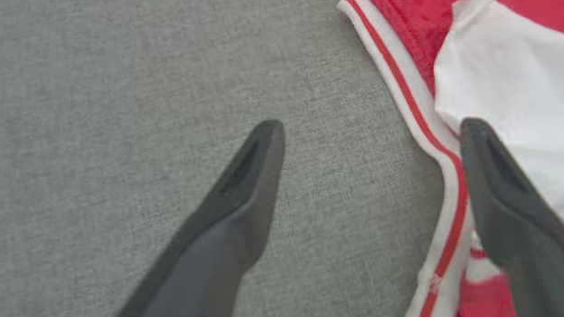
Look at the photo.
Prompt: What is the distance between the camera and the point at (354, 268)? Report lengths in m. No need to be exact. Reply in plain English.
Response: The point at (354, 268) has a depth from the camera of 0.17 meters.

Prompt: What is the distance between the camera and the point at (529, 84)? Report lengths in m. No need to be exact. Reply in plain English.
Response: The point at (529, 84) has a depth from the camera of 0.16 meters.

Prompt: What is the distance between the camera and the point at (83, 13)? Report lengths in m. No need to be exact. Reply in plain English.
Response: The point at (83, 13) has a depth from the camera of 0.21 meters.

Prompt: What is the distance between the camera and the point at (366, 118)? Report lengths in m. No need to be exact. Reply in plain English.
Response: The point at (366, 118) has a depth from the camera of 0.18 meters.

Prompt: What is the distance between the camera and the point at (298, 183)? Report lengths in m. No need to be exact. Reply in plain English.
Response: The point at (298, 183) has a depth from the camera of 0.18 meters.

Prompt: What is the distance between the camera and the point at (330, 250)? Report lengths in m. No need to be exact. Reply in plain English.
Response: The point at (330, 250) has a depth from the camera of 0.17 meters.

